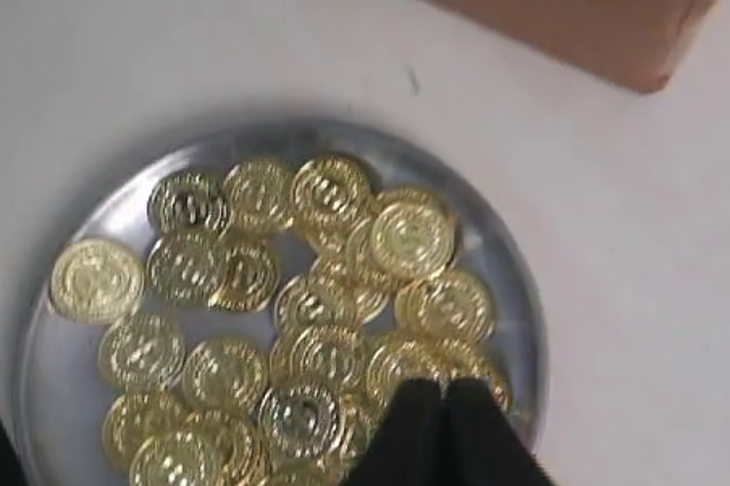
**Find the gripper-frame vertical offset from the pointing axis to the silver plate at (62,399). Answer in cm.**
9.9 down

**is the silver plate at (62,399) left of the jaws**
yes

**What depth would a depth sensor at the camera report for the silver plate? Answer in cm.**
30.6

